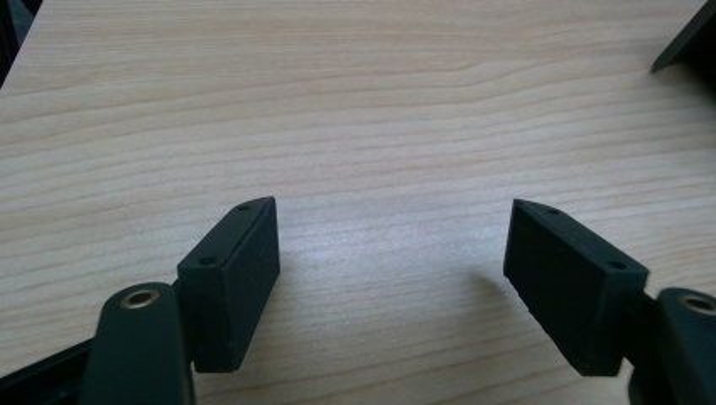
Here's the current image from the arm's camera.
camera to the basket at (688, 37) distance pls 0.148 m, roughly.
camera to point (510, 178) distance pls 0.133 m, roughly.
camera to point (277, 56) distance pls 0.157 m, roughly.
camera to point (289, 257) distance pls 0.114 m, roughly.
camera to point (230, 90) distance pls 0.147 m, roughly.
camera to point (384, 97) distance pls 0.149 m, roughly.
